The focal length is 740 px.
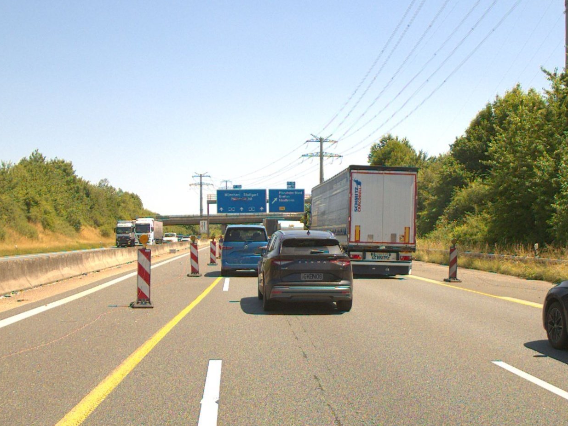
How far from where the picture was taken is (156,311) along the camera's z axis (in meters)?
14.9

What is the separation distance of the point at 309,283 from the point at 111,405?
7803 mm

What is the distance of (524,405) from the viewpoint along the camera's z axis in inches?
268

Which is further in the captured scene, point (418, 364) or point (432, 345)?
point (432, 345)

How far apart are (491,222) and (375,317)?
104 feet

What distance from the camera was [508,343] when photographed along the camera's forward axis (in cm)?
1073

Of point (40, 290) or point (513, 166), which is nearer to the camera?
point (40, 290)

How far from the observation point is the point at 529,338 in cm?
1128

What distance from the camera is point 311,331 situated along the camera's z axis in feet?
39.3

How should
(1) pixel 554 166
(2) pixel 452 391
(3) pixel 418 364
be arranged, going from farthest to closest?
(1) pixel 554 166 → (3) pixel 418 364 → (2) pixel 452 391

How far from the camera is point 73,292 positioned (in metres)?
19.6

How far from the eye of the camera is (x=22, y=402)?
6.67 metres

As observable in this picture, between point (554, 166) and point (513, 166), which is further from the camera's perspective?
point (513, 166)

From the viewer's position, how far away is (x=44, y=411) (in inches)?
251

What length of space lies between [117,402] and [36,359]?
2.73 meters

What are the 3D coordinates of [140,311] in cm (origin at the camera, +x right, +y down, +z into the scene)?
(-289, 189, 1488)

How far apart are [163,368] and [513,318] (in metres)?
8.17

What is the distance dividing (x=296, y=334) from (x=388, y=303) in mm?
5882

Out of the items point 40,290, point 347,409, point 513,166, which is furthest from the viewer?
point 513,166

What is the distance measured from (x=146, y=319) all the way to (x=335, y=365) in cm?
557

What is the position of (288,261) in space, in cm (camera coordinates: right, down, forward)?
(8, 88, 1422)

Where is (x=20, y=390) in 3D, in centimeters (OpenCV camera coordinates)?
(-255, 164, 715)

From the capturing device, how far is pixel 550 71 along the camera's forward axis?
1740 inches
